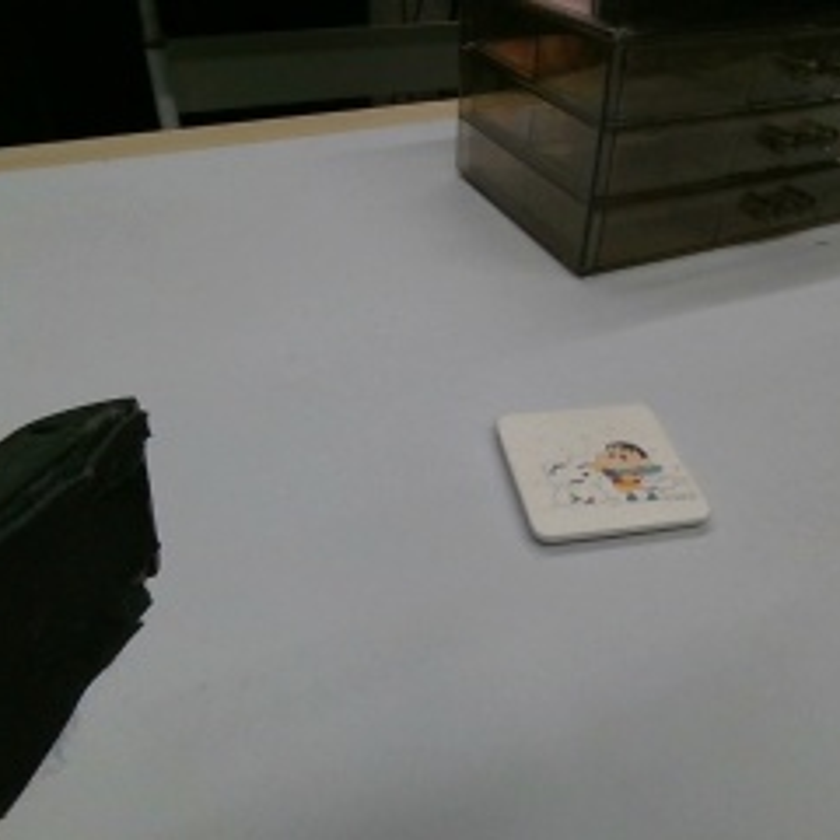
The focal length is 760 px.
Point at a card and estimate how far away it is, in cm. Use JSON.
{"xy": [600, 474], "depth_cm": 24.4}
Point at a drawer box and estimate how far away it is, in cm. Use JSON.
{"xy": [722, 120], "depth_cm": 33.6}
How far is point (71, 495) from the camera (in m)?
0.072
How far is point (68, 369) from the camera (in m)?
0.282
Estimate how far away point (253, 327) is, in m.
0.310
